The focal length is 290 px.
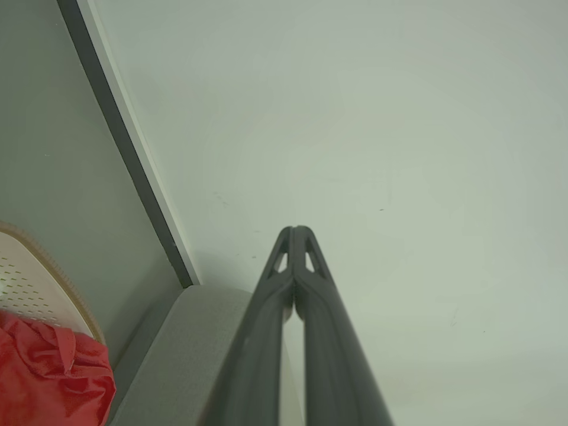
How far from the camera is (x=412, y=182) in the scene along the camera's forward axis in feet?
2.004

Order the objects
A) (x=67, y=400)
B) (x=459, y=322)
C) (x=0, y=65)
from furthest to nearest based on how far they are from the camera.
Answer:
(x=459, y=322) → (x=0, y=65) → (x=67, y=400)

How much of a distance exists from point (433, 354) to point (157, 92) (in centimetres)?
96.3

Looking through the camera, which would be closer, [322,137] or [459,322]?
[322,137]

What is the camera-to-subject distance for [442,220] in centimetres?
62.3

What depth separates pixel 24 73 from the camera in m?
0.480

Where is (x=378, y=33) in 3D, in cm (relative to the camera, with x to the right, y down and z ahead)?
(16.4, -31.1, 49.6)

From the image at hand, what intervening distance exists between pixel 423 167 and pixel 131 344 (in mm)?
769

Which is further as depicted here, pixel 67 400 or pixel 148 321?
pixel 148 321

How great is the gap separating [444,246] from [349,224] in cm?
22.4

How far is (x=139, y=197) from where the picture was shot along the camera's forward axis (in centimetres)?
72.7

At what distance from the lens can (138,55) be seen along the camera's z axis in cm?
53.9

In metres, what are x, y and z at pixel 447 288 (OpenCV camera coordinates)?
(0.401, 0.185, 0.677)

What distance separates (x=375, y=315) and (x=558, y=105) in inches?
23.31

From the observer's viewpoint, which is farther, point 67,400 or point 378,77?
point 378,77

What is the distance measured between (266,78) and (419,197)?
398mm

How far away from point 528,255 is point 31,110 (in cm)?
101.9

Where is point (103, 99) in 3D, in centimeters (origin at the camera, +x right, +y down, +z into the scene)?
(-36.4, -23.1, 58.7)

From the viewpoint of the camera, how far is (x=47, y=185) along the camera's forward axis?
51.4 cm

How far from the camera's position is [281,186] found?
656mm

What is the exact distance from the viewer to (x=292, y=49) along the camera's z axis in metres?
0.519

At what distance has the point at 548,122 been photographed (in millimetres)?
518

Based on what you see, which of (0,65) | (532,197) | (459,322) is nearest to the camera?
(0,65)
